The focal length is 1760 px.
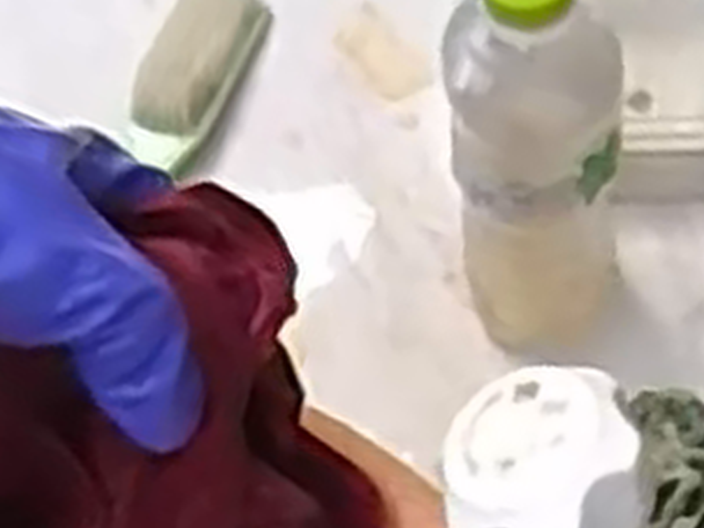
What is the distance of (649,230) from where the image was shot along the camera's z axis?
2.527 feet

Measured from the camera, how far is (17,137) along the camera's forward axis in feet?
1.355

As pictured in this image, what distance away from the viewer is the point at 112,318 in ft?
1.341

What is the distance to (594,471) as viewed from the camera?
35.0 cm

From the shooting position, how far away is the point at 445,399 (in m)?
0.734

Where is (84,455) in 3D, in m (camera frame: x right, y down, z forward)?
(-0.064, 0.046, 0.438)

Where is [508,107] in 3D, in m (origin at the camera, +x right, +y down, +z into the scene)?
(0.058, -0.058, 0.655)

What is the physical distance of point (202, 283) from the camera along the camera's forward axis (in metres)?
0.451

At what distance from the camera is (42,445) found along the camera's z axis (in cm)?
43.6

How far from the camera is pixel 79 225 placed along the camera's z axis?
0.407 meters

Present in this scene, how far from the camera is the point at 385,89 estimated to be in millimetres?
824
